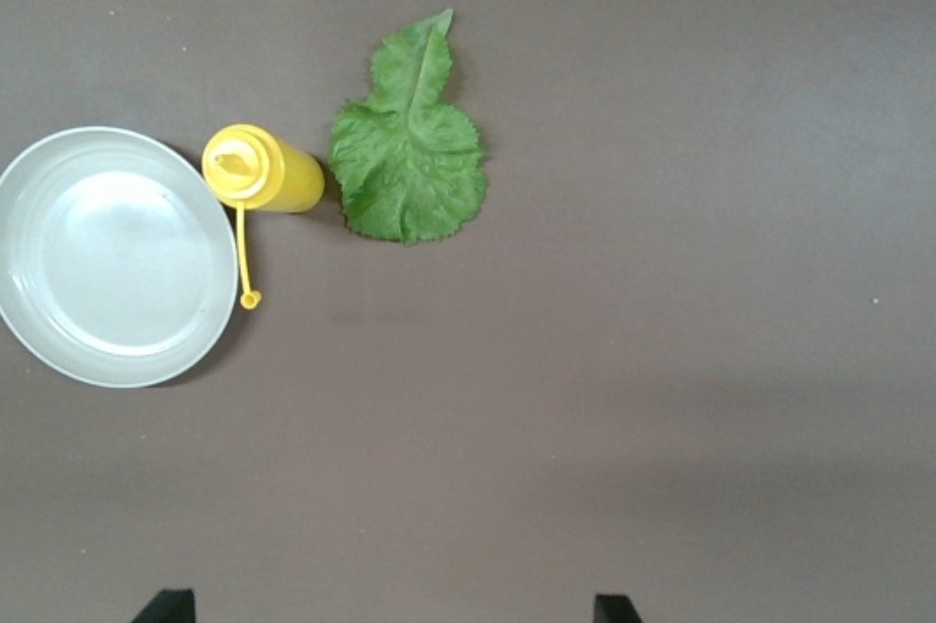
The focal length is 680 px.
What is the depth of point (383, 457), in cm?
57.0
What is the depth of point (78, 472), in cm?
58.0
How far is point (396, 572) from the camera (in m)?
0.591
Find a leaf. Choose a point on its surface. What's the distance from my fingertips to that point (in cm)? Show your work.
Where the fingertips would meet: at (400, 610), depth ≈ 16.4 cm
Leaf: at (408, 153), depth ≈ 51.1 cm
Forward = object depth − fingertip depth = 51.1 − 16.4 = 34.7 cm
Right of the fingertips ≈ -1.7 cm
Down from the fingertips ≈ -21.7 cm
Straight-line distance = √(forward² + right² + down²) = √(34.7² + (-1.7)² + (-21.7)²) = 41.0 cm
